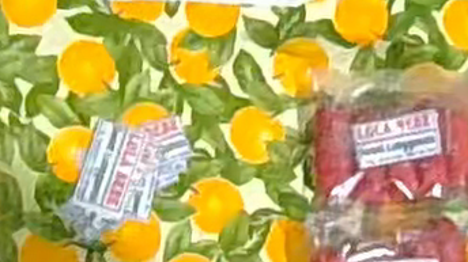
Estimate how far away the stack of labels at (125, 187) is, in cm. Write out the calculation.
Endpoints: (178, 119), (79, 237)
Actual size ≈ 12.6 cm
Size in pixels = sqrt((178 - 79)^2 + (237 - 119)^2) = 154 px
Focal length ≈ 940 px
Depth = focal length * actual size / size in pixels = 940 * 12.6 / 154 = 76.9 cm
